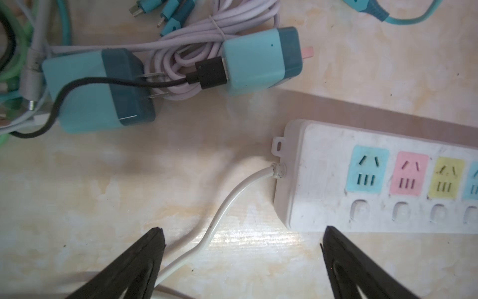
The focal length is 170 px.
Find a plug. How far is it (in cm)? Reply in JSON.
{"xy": [175, 24], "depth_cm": 11.5}
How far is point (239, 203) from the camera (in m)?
0.145
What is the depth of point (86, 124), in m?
0.095
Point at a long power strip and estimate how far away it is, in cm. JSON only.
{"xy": [364, 181], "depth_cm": 12.9}
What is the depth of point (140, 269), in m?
0.077
